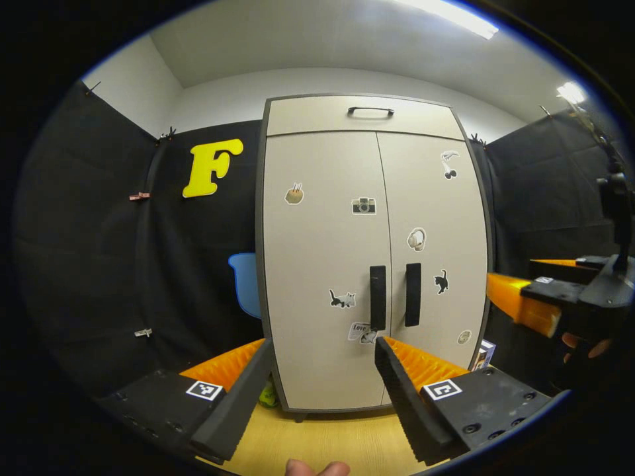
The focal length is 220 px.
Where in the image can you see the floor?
(323, 443)

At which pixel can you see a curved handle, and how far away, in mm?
[370,110], 424 mm

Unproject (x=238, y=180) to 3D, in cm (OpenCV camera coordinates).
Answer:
(-33.1, -27.5, 81.2)

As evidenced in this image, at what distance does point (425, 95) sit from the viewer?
1012 millimetres

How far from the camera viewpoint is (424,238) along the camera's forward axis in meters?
0.395

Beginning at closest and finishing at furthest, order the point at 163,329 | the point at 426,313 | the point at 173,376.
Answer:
the point at 173,376, the point at 426,313, the point at 163,329

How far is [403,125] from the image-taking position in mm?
417

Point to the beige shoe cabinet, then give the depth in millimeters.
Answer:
(363,251), 402 millimeters

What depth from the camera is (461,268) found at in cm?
38.0

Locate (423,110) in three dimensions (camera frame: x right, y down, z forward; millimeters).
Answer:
(278, -391, 415)

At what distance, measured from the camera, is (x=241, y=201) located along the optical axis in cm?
80.4

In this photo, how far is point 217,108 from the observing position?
2.911 ft

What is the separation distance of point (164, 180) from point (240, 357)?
40.27 inches

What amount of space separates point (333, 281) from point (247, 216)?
0.541m

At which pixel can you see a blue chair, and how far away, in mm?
[245, 284], 777 mm

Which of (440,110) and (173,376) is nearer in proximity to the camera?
(173,376)

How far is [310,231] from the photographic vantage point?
409 mm

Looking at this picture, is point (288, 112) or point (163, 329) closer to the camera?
point (288, 112)

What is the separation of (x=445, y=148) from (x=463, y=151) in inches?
2.04

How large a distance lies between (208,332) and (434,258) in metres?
0.917

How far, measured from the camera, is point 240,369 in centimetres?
9.5
